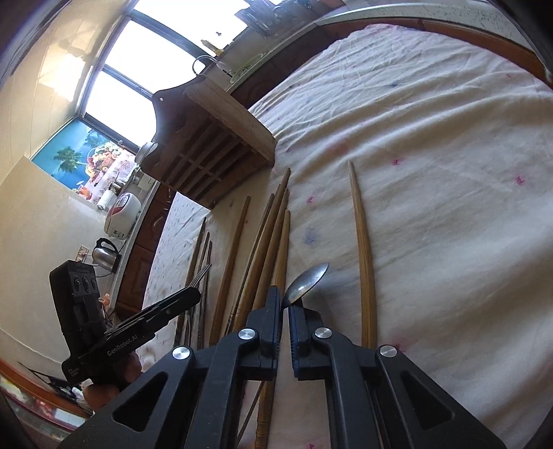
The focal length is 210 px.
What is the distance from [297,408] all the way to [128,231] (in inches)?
59.09

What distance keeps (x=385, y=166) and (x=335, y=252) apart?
0.235 feet

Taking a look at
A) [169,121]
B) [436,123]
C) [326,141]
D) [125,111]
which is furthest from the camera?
[125,111]

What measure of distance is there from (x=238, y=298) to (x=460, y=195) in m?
0.180

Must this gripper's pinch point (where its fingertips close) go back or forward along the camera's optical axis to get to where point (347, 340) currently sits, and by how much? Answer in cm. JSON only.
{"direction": "back", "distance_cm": 5.5}

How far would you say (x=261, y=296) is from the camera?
0.517ft

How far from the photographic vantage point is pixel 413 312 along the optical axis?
0.270ft

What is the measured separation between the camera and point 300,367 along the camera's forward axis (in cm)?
6.7

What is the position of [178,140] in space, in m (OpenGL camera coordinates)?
(-0.121, 0.114, -0.211)

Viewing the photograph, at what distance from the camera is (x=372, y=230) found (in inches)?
4.72

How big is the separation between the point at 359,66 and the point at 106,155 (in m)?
2.484

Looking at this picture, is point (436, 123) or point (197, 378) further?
point (436, 123)

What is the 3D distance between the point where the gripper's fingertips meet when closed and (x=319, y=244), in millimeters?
43

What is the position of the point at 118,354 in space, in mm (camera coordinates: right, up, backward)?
(-125, -90, -109)

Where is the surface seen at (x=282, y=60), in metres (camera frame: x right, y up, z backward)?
(0.008, 0.981, -0.883)

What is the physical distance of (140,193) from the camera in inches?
61.27

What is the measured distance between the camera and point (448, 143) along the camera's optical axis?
99 millimetres

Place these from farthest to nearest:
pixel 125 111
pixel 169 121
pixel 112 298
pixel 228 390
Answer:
pixel 125 111 > pixel 112 298 > pixel 169 121 > pixel 228 390

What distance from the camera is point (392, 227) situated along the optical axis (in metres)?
0.111

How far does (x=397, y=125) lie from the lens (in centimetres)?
13.5

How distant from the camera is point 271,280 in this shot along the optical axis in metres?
0.162

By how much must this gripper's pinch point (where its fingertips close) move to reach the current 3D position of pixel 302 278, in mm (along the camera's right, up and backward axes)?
(11, 13, 11)

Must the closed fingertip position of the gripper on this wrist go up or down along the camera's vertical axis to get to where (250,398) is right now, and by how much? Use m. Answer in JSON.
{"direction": "down", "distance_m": 0.080}

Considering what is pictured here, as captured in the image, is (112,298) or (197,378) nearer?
(197,378)

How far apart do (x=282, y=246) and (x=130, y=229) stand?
143.8 cm

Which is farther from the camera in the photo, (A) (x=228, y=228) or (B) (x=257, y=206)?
(A) (x=228, y=228)

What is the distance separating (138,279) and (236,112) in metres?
1.097
